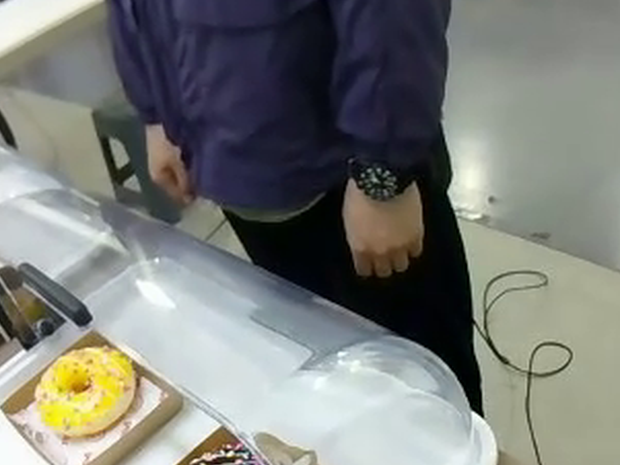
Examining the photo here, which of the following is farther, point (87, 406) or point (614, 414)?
point (614, 414)

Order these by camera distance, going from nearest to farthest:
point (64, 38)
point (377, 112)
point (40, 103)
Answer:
1. point (377, 112)
2. point (64, 38)
3. point (40, 103)

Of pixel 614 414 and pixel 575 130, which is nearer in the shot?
pixel 614 414

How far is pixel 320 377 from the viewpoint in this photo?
40.6 centimetres

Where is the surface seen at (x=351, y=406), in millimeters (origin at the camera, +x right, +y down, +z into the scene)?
(23, 96, 404)

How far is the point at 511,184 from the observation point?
2.349m

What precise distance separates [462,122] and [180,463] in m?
2.366

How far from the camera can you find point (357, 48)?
69.5 cm

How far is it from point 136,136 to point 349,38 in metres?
1.980

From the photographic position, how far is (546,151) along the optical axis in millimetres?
2451

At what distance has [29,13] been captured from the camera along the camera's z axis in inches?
83.07

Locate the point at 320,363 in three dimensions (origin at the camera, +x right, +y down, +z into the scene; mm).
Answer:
(6, 73, 412)

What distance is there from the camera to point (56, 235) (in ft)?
1.937

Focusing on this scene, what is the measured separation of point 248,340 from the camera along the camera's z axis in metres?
0.475

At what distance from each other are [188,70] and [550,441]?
1.125 m

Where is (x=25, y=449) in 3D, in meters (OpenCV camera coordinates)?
(-0.262, 0.194, 0.628)

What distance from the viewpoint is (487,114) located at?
274.0 cm

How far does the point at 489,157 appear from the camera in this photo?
8.192ft

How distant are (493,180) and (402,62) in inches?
69.81

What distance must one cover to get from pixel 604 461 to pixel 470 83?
6.211 ft

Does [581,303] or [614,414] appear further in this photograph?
[581,303]

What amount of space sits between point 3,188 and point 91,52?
3.954m

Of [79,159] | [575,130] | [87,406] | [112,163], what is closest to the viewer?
[87,406]
